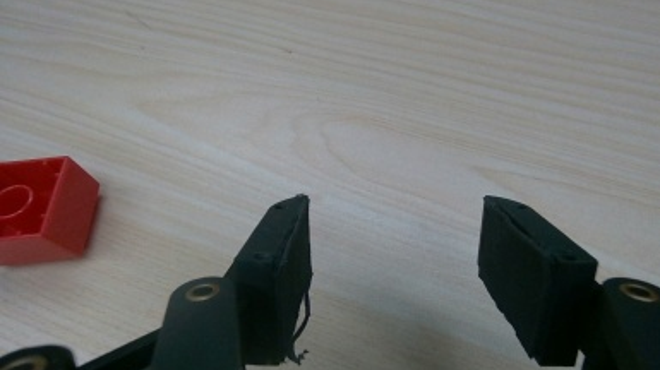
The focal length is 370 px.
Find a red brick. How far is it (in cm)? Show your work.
Pixel: (42, 209)
Opposite edges: (49, 158), (49, 261)
Size in the image = 261 − 158 = 103 px
True size ≈ 3.6 cm
Depth = focal length × true size / size in the image = 370 × 3.6 / 103 = 12.9 cm
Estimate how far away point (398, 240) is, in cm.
14.1
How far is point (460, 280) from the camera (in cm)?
13.3
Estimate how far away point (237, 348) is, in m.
0.054
